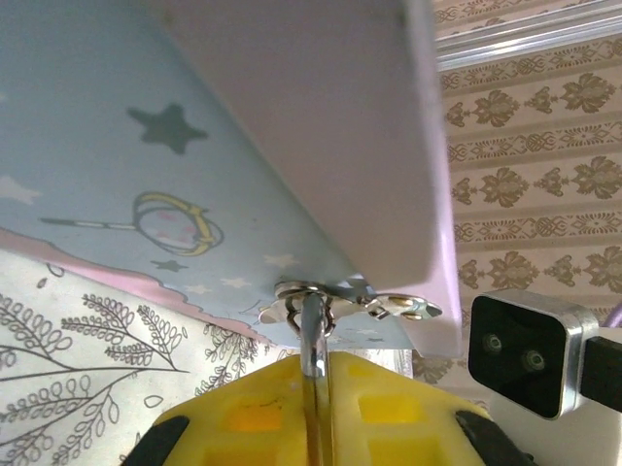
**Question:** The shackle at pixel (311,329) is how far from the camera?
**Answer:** It's 8.1 cm away.

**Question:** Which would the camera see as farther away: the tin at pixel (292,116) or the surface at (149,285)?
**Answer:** The surface at (149,285), by depth.

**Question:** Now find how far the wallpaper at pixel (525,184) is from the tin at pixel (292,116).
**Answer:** roughly 66.7 cm

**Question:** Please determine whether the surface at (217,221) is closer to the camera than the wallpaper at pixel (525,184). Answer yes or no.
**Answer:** Yes

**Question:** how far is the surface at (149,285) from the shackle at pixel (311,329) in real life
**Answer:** Looks like 4.2 cm.

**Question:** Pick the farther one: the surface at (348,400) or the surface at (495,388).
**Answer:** I think the surface at (495,388).

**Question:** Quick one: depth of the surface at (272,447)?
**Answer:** 5.8 cm, roughly.

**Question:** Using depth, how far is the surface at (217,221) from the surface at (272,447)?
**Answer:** About 3.8 cm apart.

